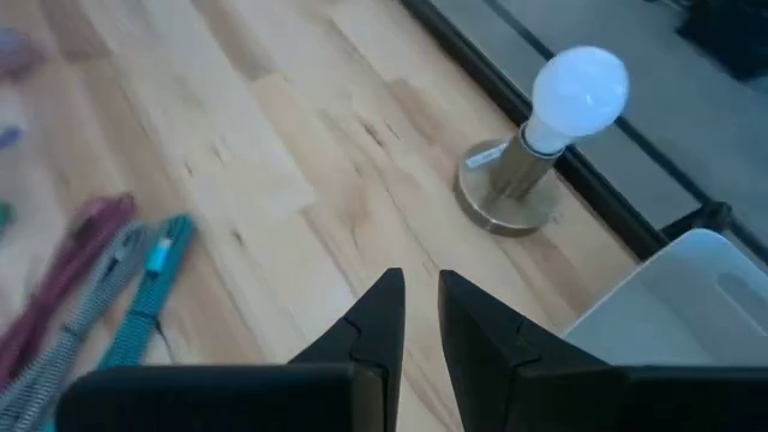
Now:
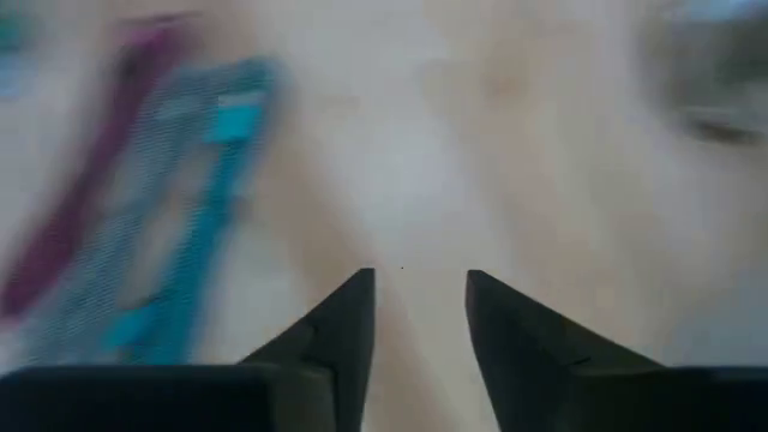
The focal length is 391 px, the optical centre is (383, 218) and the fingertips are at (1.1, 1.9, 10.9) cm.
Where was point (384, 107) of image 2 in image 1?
[272, 238]
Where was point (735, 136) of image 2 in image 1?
[523, 234]
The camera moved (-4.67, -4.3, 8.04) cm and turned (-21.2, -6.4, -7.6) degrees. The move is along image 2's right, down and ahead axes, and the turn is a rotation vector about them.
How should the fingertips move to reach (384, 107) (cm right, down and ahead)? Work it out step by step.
In image 1: (272, 238)
Lens distortion: small
Without the rotation = (272, 238) rotated by (21.2, 6.4, 7.6) degrees = (322, 78)
Parallax in x = 322 - 384 = -62 px
Pixels from centre = 322 - 383 = -61 px
Depth = (focal length * move right - pixels from centre * move ahead) / parallax = (391 * (-4.67) - (-61) * 8.04) / (-62) = (-1825.97 - (-490.44)) / (-62) = -1335.53 / (-62) = 21.5 cm
Right of the camera = (x - centre x) * depth / focal length = (384 - 383) * 21.5 / 391 = 0.1 cm
Down from the camera = (y - centre y) * depth / focal length = (107 - 218) * 21.5 / 391 = -6.1 cm
Offset = (right, down, depth) - fingertips = (0.1, -6.1, 21.5) - (1.1, 1.9, 10.9) = (-1.0, -8.0, 10.6) cm
If I closed now, would that point be between the fingertips? no
